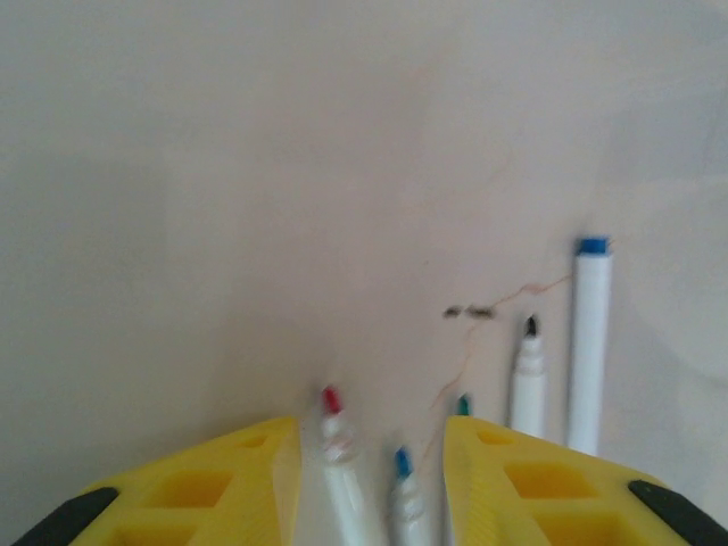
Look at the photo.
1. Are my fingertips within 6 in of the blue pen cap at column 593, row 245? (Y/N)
Y
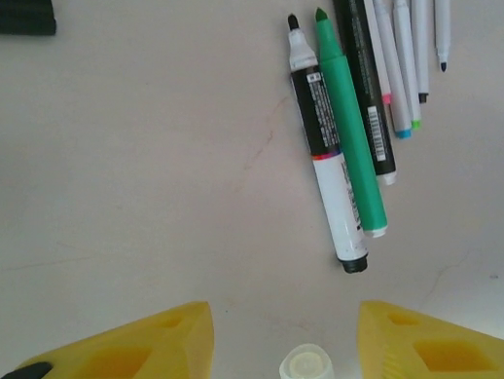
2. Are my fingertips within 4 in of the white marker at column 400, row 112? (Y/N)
N
